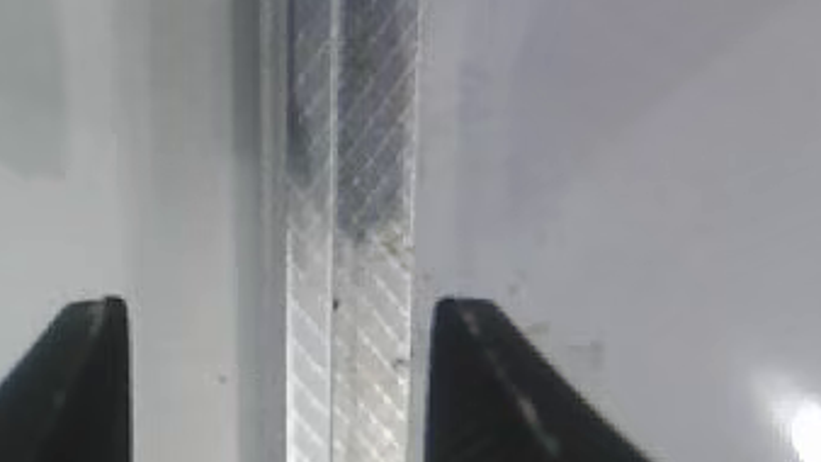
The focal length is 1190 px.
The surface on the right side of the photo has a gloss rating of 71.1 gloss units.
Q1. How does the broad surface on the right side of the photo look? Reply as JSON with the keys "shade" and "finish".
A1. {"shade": "pale grey", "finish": "smooth and slightly shiny"}

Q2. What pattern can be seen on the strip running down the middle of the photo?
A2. It has a pattern of repeated slanting lines.

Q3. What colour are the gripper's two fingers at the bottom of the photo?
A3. The gripper's fingers are black.

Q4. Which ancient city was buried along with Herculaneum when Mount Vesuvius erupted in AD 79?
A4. Pompeii was buried along with Herculaneum in that eruption.

Q5. The gripper tips — how far from the grey frame strip seen at x=346, y=15? I need it in cm. Return JSON.
A5. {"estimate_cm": 5.1}

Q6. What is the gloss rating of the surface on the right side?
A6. 71.1 gloss units

